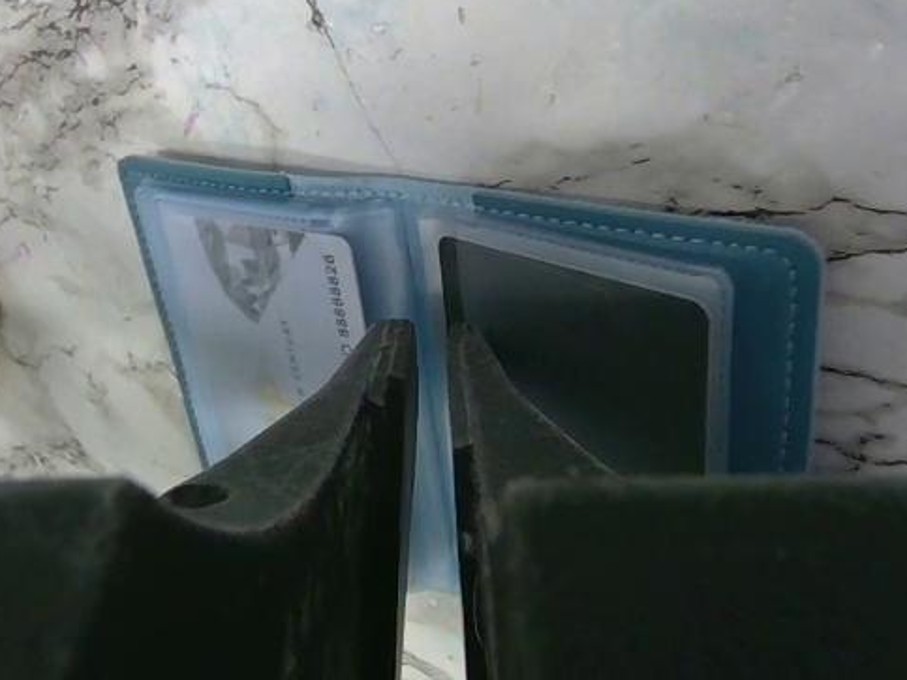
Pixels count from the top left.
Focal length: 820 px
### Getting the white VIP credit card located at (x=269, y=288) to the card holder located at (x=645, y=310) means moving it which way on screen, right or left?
Right.

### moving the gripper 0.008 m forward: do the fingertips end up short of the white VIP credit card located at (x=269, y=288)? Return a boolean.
True

